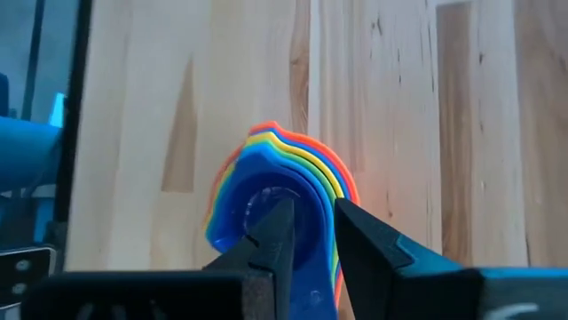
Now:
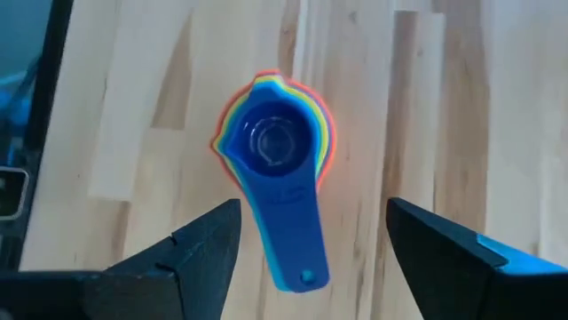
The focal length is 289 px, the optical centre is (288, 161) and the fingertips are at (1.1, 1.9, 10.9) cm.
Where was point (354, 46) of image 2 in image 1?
[383, 64]
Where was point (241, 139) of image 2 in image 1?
[232, 223]
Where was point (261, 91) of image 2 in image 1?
[249, 158]
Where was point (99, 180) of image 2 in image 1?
[118, 255]
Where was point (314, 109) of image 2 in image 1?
[321, 172]
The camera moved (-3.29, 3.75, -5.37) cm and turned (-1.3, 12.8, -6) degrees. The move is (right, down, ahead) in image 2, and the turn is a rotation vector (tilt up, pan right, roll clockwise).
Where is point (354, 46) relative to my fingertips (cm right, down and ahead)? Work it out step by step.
Match in image 1: (383, 64)
Lens distortion: small
Corrected for the turn = (383, 64) rotated by (1.3, -12.8, 6) degrees = (325, 68)
Shift in x = 325 - 354 = -29 px
Pixels from centre = 325 - 288 = 37 px
Depth = (focal length × move right - pixels from centre × move ahead) / shift = (289 × (-3.29) - 37 × (-5.37)) / (-29) = (-950.81 - (-198.69)) / (-29) = -752.12 / (-29) = 25.9 cm
Right of the camera = (x - centre x) × depth / focal length = (354 - 288) × 25.9 / 289 = 5.9 cm
Down from the camera = (y - centre y) × depth / focal length = (46 - 161) × 25.9 / 289 = -10.3 cm
From the fingertips = (right, down, depth) - fingertips = (5.9, -10.3, 25.9) - (1.1, 1.9, 10.9) = (4.8, -12.2, 15.0) cm
Would closing now pinch that exact spot? no
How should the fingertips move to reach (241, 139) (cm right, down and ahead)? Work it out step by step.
Match in image 1: (232, 223)
Lens distortion: small
Corrected for the turn = (232, 223) rotated by (1.3, -12.8, 6) degrees = (155, 210)
Shift in x = 155 - 241 = -86 px
Pixels from centre = 155 - 288 = -133 px
Depth = (focal length × move right - pixels from centre × move ahead) / shift = (289 × (-3.29) - (-133) × (-5.37)) / (-86) = (-950.81 - 714.21) / (-86) = -1665.02 / (-86) = 19.4 cm
Right of the camera = (x - centre x) × depth / focal length = (241 - 288) × 19.4 / 289 = -3.2 cm
Down from the camera = (y - centre y) × depth / focal length = (139 - 161) × 19.4 / 289 = -1.5 cm
From the fingertips = (right, down, depth) - fingertips = (-3.2, -1.5, 19.4) - (1.1, 1.9, 10.9) = (-4.3, -3.4, 8.5) cm
Would closing now pinch that exact spot? no
